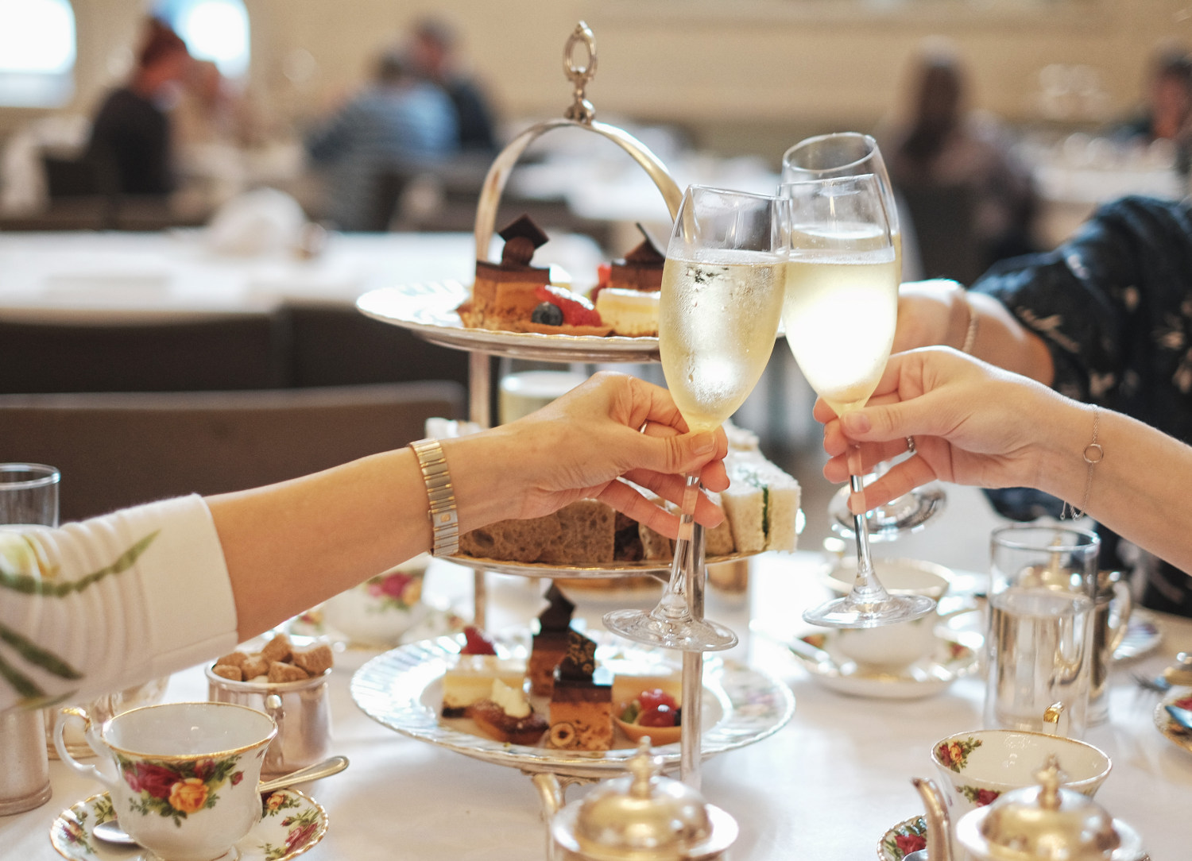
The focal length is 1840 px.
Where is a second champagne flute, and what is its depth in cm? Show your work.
Location: (712, 368)
Endpoints: (669, 646), (737, 193)
Size in pixels = sqrt((737 - 669)**2 + (646 - 193)**2) = 458 px
Actual size ~ 22.8 cm
Distance from the camera = focal length * actual size / size in pixels = 1840 * 22.8 / 458 = 91.6 cm
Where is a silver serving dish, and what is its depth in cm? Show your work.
Location: (427, 665)
Endpoints: (352, 696), (791, 715)
Size in pixels = sqrt((791 - 352)**2 + (715 - 696)**2) = 439 px
Actual size ~ 26.4 cm
Distance from the camera = focal length * actual size / size in pixels = 1840 * 26.4 / 439 = 110.7 cm
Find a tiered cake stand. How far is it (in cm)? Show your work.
Location: (441, 326)
Endpoints: (572, 35), (578, 779)
Size in pixels = sqrt((578 - 572)**2 + (779 - 35)**2) = 744 px
Actual size ~ 44.1 cm
Distance from the camera = focal length * actual size / size in pixels = 1840 * 44.1 / 744 = 109.1 cm
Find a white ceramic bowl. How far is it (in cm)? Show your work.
Location: (1010, 766)
Endpoints: (936, 768), (1108, 758)
Size in pixels = sqrt((1108 - 936)**2 + (768 - 758)**2) = 172 px
Actual size ~ 8.6 cm
Distance from the camera = focal length * actual size / size in pixels = 1840 * 8.6 / 172 = 92.0 cm
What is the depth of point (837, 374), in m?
0.970
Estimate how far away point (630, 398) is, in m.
0.990
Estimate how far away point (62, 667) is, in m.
0.885
